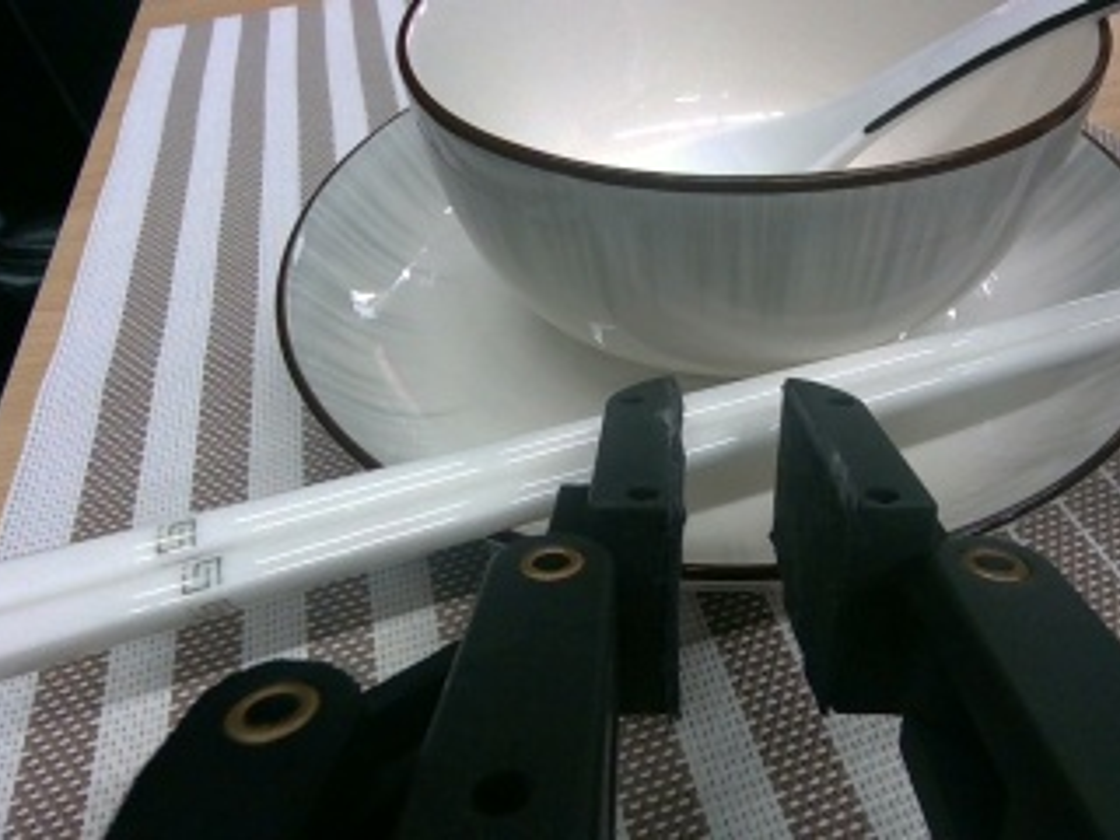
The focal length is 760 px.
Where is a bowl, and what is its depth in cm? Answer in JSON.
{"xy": [722, 274], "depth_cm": 10.1}
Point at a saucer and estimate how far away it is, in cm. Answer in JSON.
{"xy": [432, 372], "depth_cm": 16.0}
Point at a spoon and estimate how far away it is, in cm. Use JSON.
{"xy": [810, 141], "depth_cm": 14.2}
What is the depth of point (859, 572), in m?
0.073
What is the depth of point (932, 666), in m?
0.068
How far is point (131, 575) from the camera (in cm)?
9.7
